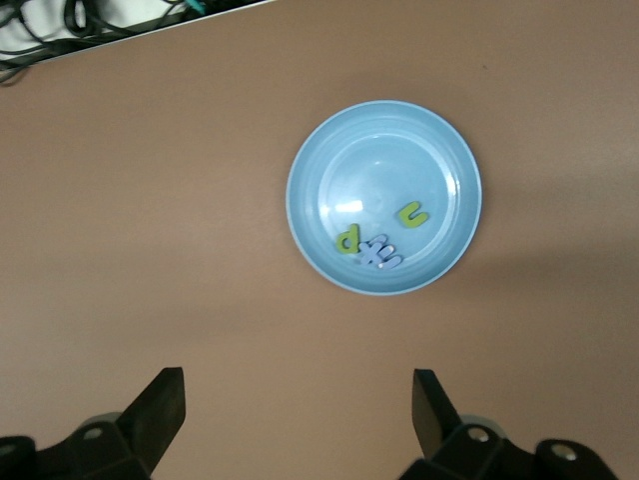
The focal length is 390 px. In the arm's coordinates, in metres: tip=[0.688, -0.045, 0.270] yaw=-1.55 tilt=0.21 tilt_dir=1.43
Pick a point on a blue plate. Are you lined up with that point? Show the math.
Blue plate: pixel (382, 155)
Where the gripper would land: (363, 289)
Gap right in the picture ~ 0.022 m
Gap up in the picture ~ 0.142 m
Picture right, in the arm's axes = (cos(yaw), sin(yaw)) = (cos(-1.55), sin(-1.55)) = (0.021, -1.000)
Picture up, in the arm's axes = (-sin(yaw), cos(yaw)) = (1.000, 0.021)
Move = gap right * picture right + gap up * picture up = 0.022 * (0.021, -1.000) + 0.142 * (1.000, 0.021) = (0.142, -0.019) m
New position = tip + move = (0.688, -0.045) + (0.142, -0.019) = (0.830, -0.064) m
Distance to move = sqrt(0.142**2 + (-0.019)**2) = 0.143 m
Lined up (within 0.02 m)? 0.143 >= 0.02, so no
